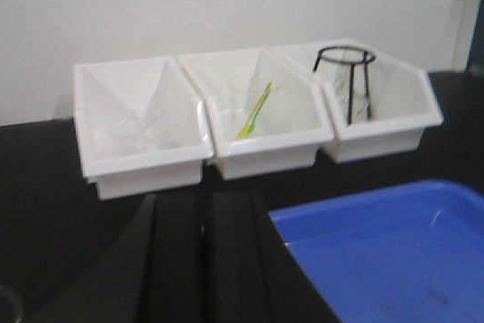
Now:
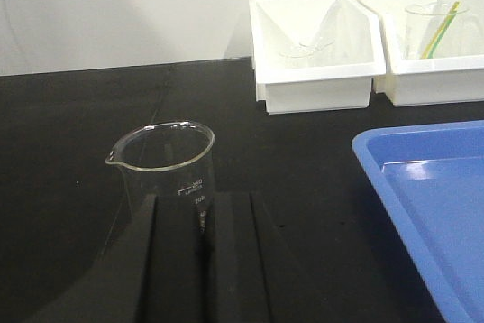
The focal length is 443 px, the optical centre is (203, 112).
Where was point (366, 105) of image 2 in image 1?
[199, 181]
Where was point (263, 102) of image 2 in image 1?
[94, 185]
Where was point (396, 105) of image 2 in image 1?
[225, 179]
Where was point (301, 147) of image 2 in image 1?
hidden
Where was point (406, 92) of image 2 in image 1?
[232, 168]
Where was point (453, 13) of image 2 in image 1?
[268, 91]
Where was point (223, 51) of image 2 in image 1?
[52, 111]
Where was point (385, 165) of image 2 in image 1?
hidden
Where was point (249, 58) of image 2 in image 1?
hidden
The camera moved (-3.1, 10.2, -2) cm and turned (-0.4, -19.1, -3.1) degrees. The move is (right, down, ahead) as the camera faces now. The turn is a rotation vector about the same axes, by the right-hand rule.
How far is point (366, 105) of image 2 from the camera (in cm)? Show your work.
In image 1: (199, 181)
Lens distortion: small
Corrected for the turn = (199, 181) rotated by (0.4, 19.1, 3.1) degrees = (348, 185)
Parallax in y = 185 - 105 = 80 px
Pixels from centre = 185 - 112 = 73 px
Depth = (focal length * move down - pixels from centre * move ahead) / parallax = (443 * 10.2 - 73 * (-2)) / 80 = (4518.6 - (-146)) / 80 = 4664.6 / 80 = 58.3 cm
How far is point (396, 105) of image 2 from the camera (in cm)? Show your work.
In image 1: (225, 179)
Lens distortion: small
Corrected for the turn = (225, 179) rotated by (0.4, 19.1, 3.1) degrees = (377, 186)
Parallax in y = 186 - 105 = 81 px
Pixels from centre = 186 - 112 = 74 px
Depth = (focal length * move down - pixels from centre * move ahead) / parallax = (443 * 10.2 - 74 * (-2)) / 81 = (4518.6 - (-148)) / 81 = 4666.6 / 81 = 57.6 cm
